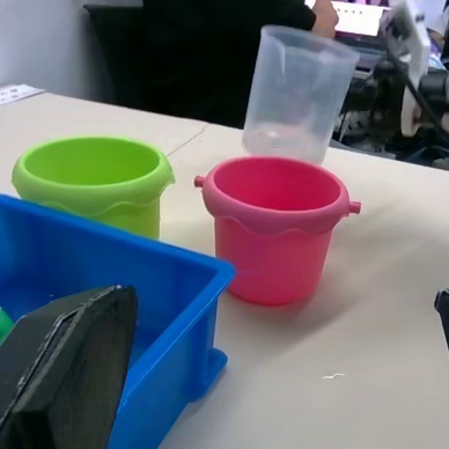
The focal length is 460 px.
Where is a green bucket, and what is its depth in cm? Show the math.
Pixel: (79, 188)
Endpoints: (25, 153), (160, 194)
Apparent size = √((160 - 25)² + (194 - 153)²) = 141 px
True size ≈ 10.7 cm
Depth = focal length · true size / apparent size = 460 · 10.7 / 141 = 34.9 cm
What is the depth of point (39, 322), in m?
0.071
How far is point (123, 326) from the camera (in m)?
0.090
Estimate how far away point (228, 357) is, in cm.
33.0
